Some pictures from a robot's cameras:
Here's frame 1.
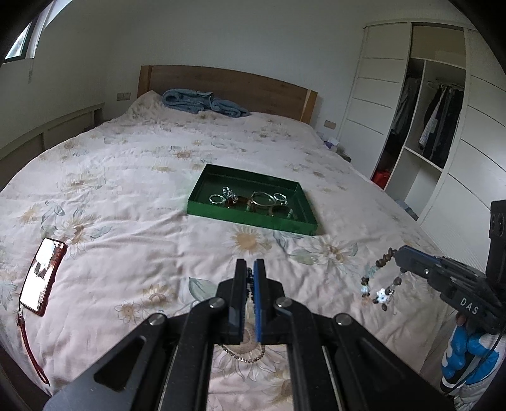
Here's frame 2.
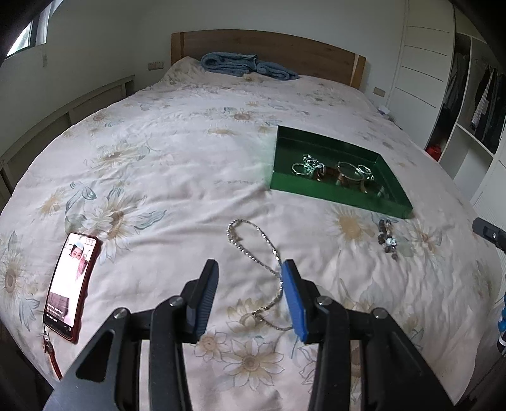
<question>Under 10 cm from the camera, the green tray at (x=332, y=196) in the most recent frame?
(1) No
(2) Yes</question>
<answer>1</answer>
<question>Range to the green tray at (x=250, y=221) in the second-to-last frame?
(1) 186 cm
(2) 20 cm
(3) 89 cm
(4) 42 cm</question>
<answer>4</answer>
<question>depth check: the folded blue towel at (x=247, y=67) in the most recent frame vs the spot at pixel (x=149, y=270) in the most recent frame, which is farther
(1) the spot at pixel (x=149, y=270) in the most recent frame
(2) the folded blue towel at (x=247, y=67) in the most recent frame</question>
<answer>2</answer>
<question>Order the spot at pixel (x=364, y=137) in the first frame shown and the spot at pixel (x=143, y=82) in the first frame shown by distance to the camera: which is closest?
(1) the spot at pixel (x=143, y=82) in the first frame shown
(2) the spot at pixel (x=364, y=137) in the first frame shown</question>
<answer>1</answer>
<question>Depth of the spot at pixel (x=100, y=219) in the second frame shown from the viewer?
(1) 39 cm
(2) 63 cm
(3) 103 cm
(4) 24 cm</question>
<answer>4</answer>
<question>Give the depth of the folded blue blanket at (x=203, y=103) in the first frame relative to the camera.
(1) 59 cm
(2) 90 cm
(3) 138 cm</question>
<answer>3</answer>
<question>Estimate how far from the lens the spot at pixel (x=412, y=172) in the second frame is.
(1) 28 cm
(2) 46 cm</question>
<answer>2</answer>
